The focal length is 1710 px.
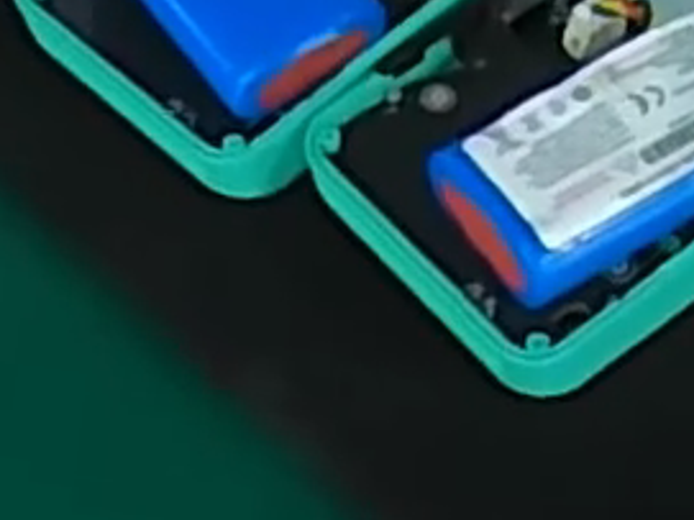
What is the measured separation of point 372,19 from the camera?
0.337 metres

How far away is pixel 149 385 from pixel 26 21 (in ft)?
0.267

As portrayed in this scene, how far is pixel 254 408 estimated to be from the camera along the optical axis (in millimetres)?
333

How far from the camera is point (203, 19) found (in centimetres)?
33.3

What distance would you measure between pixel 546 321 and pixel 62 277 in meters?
0.101

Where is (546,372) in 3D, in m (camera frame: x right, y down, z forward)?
(0.036, 0.020, 0.310)

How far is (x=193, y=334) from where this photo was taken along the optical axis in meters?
0.340

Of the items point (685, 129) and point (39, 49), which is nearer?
point (685, 129)

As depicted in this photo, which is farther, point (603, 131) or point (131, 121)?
point (131, 121)

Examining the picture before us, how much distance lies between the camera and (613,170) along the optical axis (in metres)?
0.304

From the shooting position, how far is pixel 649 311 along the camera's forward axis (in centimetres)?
31.5

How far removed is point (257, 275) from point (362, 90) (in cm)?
4.2

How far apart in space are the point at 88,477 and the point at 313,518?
0.146 feet

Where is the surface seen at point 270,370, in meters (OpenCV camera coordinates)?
(-0.015, 0.021, 0.335)

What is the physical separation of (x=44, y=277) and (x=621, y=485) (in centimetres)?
12.1

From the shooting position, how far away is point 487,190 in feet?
1.002

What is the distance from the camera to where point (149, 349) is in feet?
1.117

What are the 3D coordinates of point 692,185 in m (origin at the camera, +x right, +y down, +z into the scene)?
(0.063, -0.013, 0.307)

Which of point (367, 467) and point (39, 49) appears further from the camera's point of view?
point (39, 49)

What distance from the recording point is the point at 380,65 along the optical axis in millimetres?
338

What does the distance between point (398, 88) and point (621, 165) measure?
0.181 feet
